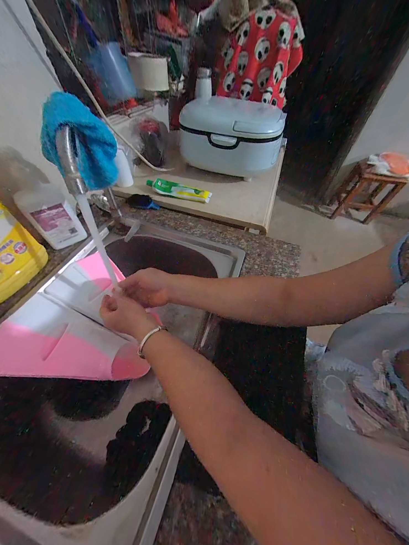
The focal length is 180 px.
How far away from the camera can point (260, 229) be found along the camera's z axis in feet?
1.66

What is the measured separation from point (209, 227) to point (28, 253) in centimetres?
40.1

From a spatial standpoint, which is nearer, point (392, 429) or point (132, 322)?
point (392, 429)

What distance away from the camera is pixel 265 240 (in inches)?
19.41

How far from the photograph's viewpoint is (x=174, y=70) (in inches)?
25.21

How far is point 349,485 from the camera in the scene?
0.15m

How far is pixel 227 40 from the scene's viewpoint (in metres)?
0.57

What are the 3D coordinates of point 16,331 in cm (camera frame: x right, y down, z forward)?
(-34.2, 10.7, 33.6)

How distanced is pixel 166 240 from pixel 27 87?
404 mm

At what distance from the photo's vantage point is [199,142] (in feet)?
1.82

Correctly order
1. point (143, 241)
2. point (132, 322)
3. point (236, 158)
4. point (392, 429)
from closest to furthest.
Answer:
1. point (392, 429)
2. point (132, 322)
3. point (143, 241)
4. point (236, 158)

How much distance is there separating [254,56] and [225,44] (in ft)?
0.35

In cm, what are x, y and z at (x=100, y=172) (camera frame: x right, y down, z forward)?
(-16.9, -16.3, 30.0)

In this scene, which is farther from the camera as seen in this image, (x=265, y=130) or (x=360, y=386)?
(x=265, y=130)

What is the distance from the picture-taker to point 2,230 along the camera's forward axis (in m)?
0.32

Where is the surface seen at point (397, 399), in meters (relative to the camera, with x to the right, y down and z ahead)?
(0.172, 0.113, 0.165)

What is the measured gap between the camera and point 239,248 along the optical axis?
18.63 inches

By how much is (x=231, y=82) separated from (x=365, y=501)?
39.46 inches

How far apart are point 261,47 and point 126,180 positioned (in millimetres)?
600

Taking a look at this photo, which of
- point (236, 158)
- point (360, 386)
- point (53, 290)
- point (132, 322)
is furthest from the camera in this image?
point (236, 158)

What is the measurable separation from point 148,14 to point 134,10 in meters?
0.05

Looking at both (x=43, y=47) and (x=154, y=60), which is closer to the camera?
(x=43, y=47)

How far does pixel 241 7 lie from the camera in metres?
0.56
